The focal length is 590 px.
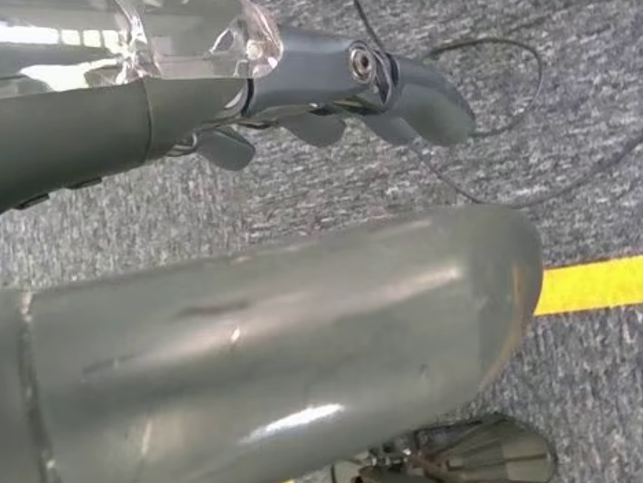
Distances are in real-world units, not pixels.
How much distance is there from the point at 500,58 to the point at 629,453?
302 millimetres

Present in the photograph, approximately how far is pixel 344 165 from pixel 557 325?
0.213m

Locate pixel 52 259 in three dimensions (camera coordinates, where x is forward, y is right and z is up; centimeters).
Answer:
(63.8, -28.7, -2.0)

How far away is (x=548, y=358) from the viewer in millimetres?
418

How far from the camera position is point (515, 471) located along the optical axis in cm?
40.4

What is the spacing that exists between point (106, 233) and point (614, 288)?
1.550 feet

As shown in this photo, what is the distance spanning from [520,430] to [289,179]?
278 mm

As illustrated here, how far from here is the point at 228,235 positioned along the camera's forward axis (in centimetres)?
54.9

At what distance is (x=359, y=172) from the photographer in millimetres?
500

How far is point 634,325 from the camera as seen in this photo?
39.8 cm

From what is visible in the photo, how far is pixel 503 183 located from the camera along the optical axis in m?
0.448

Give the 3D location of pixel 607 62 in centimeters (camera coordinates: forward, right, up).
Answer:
(42.8, 20.8, 12.9)

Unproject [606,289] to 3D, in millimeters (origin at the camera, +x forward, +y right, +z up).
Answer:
(408, 200, -34)

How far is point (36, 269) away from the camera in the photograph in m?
0.647

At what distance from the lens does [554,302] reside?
1.381 ft

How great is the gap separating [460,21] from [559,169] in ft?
0.480

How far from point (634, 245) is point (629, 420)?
0.392 feet

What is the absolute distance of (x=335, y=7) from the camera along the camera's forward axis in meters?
0.529
